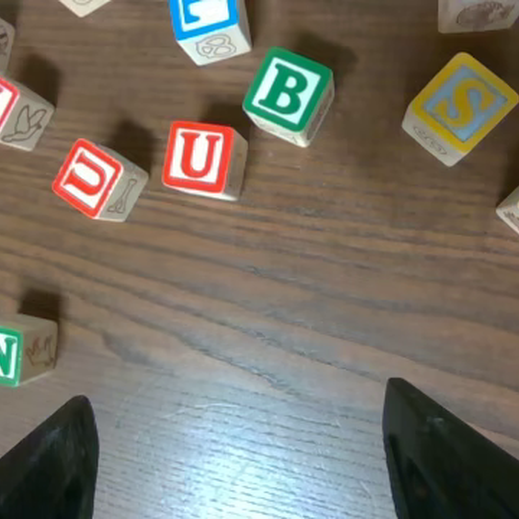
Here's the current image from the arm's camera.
For a viewer looking at a mirror reflection of this photo, which item sits on the left-hand side, the yellow cube located at x=466, y=100 or the red-lettered wooden cube located at x=101, y=182?
Answer:
The yellow cube.
If the arm slides the red-lettered wooden cube located at x=101, y=182 to the right in the image, does that move it away from or toward the yellow cube located at x=466, y=100?
Answer:
Toward.
